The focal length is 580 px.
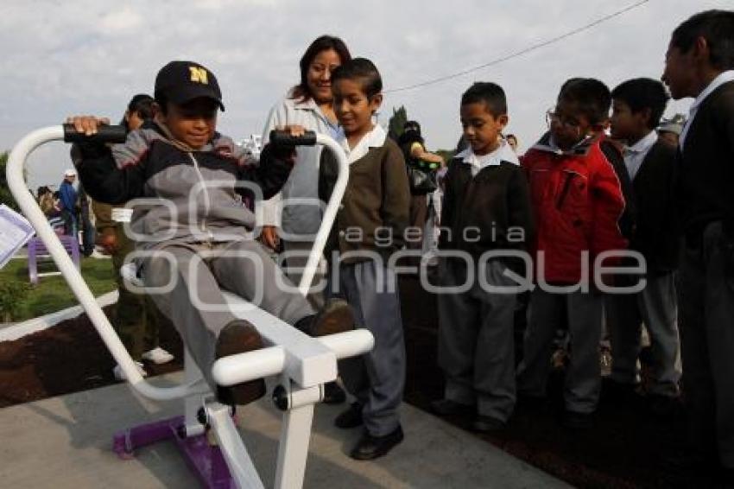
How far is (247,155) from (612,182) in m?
1.72

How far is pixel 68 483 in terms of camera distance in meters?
2.45

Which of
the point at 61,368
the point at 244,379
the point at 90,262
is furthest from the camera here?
the point at 90,262

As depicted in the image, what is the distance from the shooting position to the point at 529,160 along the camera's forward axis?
308cm

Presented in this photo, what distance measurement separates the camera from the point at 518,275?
2855mm

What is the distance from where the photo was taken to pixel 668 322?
3182 millimetres

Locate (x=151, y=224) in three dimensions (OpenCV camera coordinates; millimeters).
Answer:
(-866, -82, 2316)

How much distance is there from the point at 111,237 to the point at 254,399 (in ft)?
8.07

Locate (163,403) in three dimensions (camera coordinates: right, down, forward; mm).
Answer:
(-1161, 905, 3291)

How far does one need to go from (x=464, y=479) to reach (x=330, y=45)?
87.6 inches

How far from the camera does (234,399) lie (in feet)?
5.03

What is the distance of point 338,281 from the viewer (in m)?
2.79

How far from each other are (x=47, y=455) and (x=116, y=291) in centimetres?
389

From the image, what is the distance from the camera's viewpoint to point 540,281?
2.96 m

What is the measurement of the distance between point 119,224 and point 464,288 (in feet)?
7.29

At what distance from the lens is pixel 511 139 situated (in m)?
7.79

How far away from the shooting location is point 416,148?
4.93 metres

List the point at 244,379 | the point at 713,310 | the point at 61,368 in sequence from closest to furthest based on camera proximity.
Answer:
the point at 244,379, the point at 713,310, the point at 61,368

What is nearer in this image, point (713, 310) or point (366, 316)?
point (713, 310)

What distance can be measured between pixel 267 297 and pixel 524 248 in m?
1.38

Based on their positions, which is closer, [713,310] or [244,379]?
[244,379]

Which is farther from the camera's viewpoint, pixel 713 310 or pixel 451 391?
pixel 451 391

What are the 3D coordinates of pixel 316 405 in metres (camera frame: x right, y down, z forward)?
(-0.28, 0.90, 3.22)
